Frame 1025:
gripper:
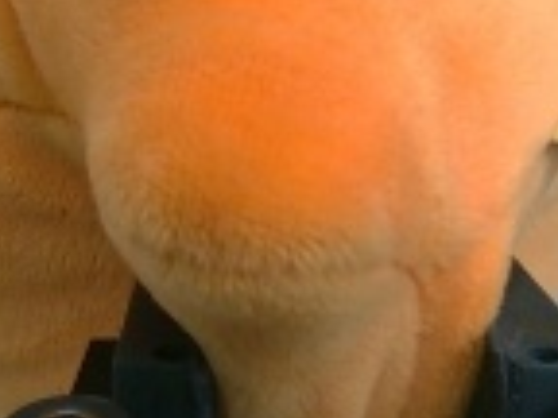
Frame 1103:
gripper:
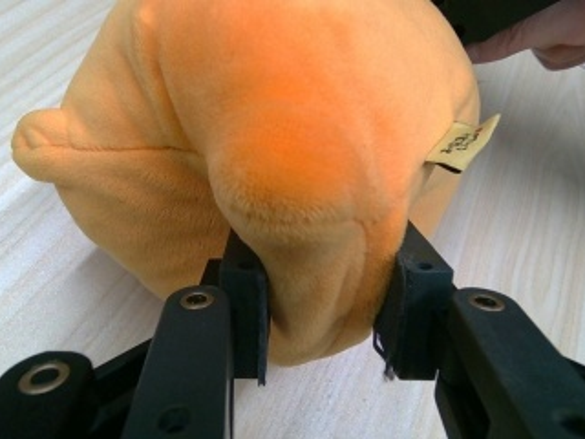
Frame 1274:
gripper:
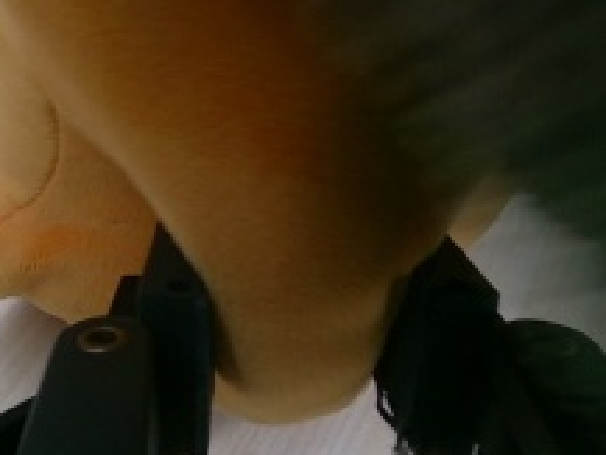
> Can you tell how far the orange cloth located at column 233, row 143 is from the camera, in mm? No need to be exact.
around 68 mm
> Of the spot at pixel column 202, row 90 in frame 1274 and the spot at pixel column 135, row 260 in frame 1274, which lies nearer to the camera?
the spot at pixel column 202, row 90 in frame 1274
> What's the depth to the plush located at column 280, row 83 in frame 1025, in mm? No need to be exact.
around 70 mm
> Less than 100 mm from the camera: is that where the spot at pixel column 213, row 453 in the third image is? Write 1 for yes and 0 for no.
0
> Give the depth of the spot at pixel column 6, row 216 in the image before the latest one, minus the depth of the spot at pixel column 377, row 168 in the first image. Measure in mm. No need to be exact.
76 mm
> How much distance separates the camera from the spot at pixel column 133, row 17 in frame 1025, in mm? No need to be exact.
around 75 mm
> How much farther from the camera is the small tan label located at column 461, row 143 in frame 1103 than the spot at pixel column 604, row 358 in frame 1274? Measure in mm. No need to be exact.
21 mm
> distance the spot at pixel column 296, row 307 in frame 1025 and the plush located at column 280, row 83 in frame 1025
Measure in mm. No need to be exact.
around 19 mm
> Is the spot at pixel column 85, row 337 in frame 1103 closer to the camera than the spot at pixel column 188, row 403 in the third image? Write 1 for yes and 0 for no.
0
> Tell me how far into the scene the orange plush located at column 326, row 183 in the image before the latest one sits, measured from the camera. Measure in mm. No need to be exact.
around 69 mm
